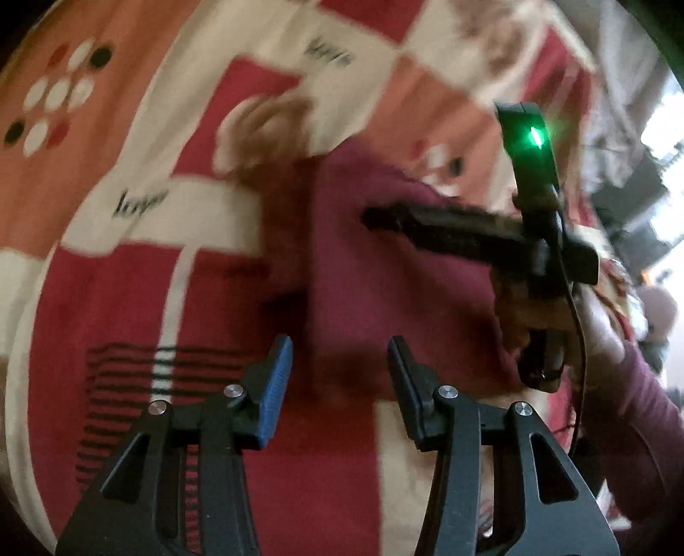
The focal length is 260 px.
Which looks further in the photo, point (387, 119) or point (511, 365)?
point (387, 119)

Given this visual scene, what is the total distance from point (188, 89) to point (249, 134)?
8.7 cm

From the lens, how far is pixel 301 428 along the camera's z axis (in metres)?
0.14

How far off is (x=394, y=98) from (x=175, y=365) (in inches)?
13.90

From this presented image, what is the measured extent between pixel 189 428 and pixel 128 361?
8.9 cm

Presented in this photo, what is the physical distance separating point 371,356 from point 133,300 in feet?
0.51

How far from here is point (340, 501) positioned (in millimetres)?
121

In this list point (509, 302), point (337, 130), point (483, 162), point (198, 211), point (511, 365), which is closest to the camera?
point (509, 302)

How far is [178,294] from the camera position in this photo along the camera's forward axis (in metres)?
0.15

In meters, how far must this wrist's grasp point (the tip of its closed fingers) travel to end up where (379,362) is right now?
0.04

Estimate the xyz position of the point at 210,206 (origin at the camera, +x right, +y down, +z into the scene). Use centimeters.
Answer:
(-10.5, -6.1, 19.2)

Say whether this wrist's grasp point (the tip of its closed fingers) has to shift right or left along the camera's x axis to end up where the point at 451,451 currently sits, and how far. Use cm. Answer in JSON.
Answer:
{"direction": "right", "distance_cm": 2.9}

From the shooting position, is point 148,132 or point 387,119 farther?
point 387,119

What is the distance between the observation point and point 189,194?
188mm

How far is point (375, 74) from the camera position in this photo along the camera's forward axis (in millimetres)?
245

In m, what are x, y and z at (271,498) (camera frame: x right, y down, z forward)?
(-0.039, 0.123, 0.109)

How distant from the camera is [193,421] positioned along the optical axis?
6.6 cm

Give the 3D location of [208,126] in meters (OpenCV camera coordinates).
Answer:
(-0.127, -0.151, 0.203)

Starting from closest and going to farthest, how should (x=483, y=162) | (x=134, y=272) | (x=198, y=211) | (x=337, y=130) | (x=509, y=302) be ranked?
(x=134, y=272), (x=509, y=302), (x=198, y=211), (x=337, y=130), (x=483, y=162)

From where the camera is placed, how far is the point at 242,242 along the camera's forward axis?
0.18 m

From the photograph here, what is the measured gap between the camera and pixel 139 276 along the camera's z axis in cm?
13.8

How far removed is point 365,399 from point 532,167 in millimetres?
178

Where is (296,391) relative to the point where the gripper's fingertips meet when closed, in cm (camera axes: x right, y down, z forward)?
(-2.6, 3.1, 1.7)

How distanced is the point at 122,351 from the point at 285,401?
0.10m

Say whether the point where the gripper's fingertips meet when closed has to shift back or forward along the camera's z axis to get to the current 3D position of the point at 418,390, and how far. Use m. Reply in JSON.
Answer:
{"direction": "back", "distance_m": 0.051}

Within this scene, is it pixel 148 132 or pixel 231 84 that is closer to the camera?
pixel 148 132

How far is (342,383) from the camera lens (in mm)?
155
